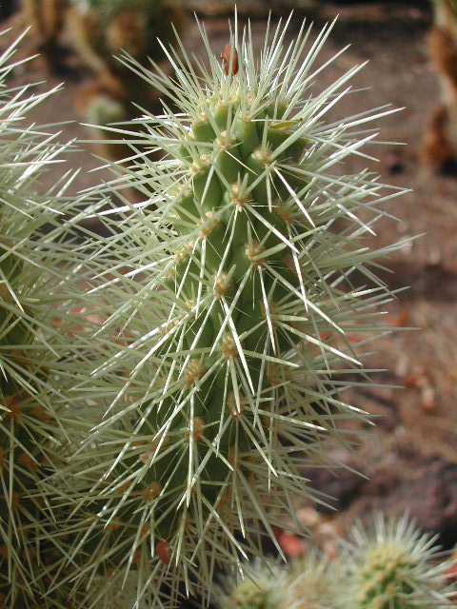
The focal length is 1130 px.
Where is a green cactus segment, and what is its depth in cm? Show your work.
Position in the image: (225, 315)
Opposite edges: (156, 585), (286, 29)
Apparent span = √((286 - 156)² + (585 - 29)²) = 571 px
True span ≈ 16.0 cm
Distance = focal length · true span / apparent span = 1130 · 16.0 / 571 = 31.7 cm
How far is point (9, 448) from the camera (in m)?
0.32
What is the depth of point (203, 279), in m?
0.31
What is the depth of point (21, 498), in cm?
33.1
